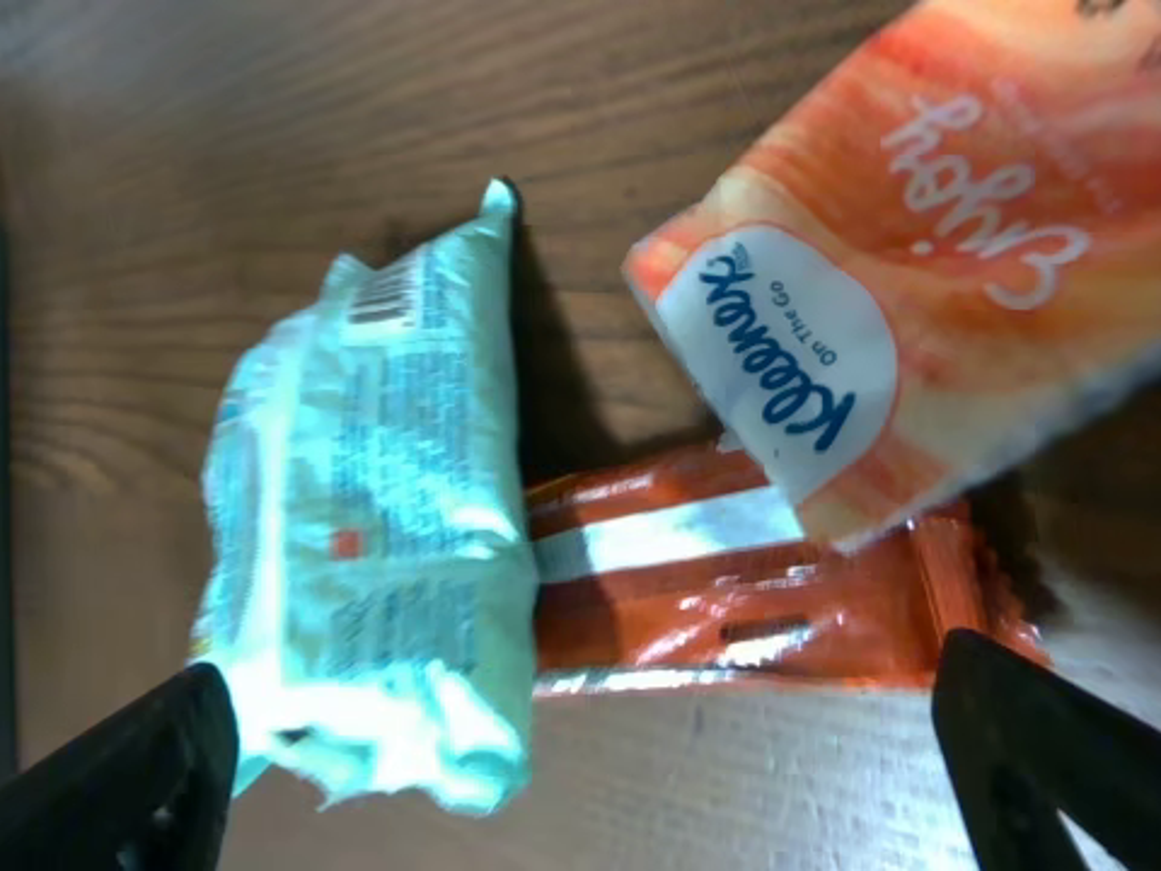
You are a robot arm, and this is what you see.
1. Scanning the picture left to right like English text, which would you reach first, the pale green packet located at (364, 627) or the orange snack packet located at (692, 596)?
the pale green packet
2. Measuring sideways from the pale green packet located at (364, 627), which edge of the frame, left or right, could a ruler reach in the shortest distance?
left
